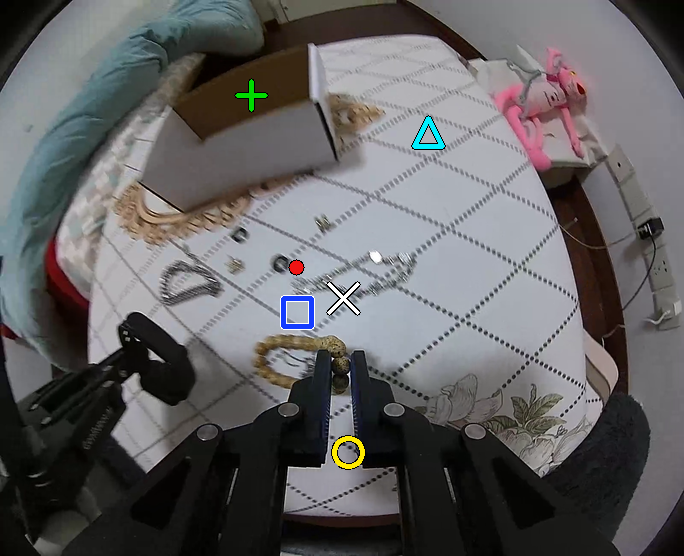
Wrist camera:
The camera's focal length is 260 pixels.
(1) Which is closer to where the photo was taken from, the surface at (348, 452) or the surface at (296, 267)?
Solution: surface at (348, 452)
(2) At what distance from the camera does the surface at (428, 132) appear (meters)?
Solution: 0.210
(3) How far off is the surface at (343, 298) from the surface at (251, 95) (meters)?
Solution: 0.264
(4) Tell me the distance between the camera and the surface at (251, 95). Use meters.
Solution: 0.237
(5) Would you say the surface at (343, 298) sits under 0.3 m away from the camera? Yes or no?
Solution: yes
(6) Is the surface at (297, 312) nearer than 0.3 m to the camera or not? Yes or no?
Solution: yes
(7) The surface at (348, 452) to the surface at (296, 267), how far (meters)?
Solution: 0.147
